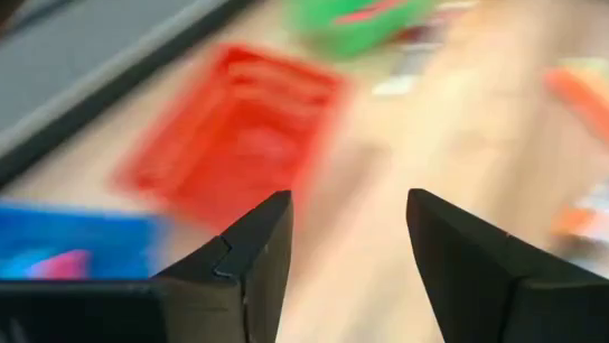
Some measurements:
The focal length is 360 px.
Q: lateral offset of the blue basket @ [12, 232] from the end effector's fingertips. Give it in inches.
7.8 inches to the left
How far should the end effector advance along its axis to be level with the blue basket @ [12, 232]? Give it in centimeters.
9.1 centimeters
